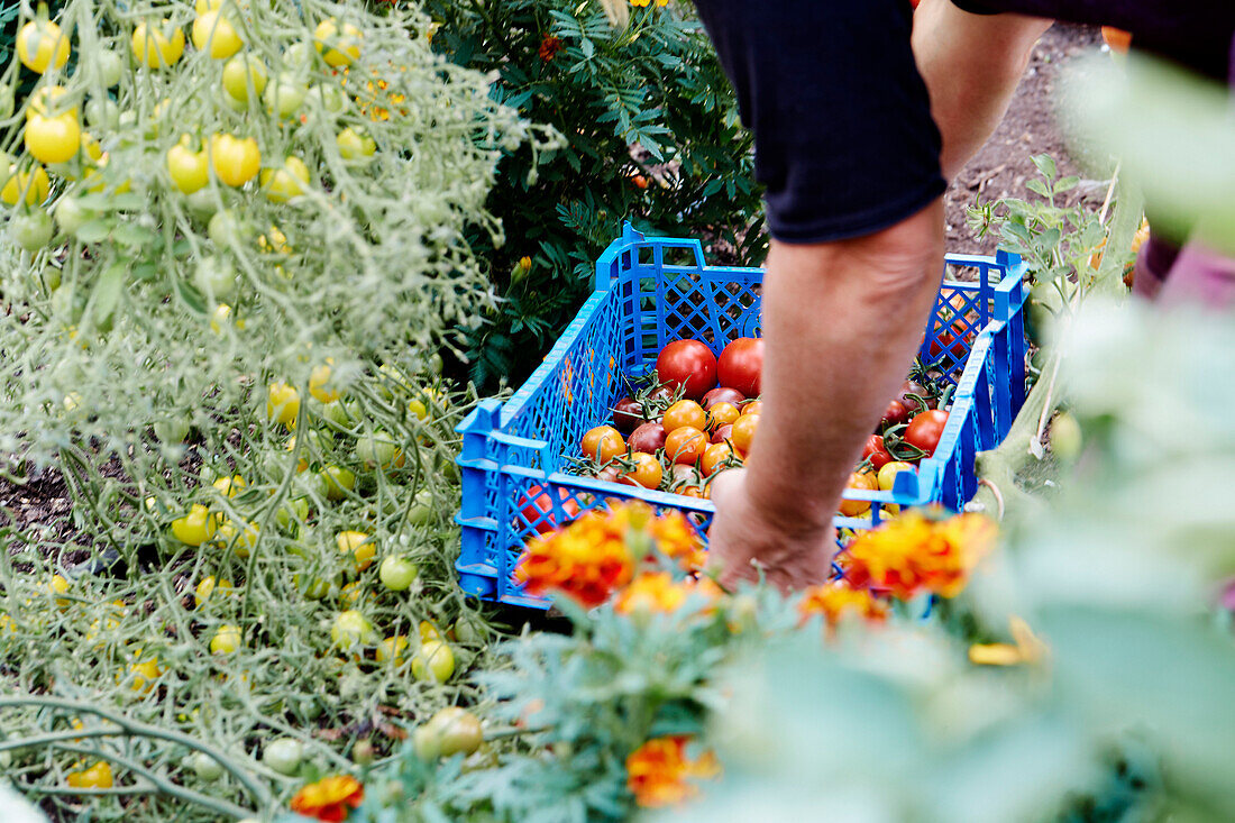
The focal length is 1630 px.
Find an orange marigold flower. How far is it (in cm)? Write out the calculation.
Pixel: (921, 554)
Opposite edges: (844, 567), (993, 540)
Apparent span = √((993 − 844)² + (567 − 540)²) = 151 px
True span ≈ 6.4 cm
Depth = focal length × true span ÷ apparent span = 1630 × 6.4 ÷ 151 = 69.1 cm
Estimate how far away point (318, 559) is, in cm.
102.7
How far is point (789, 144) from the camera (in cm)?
79.3
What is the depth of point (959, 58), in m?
1.034
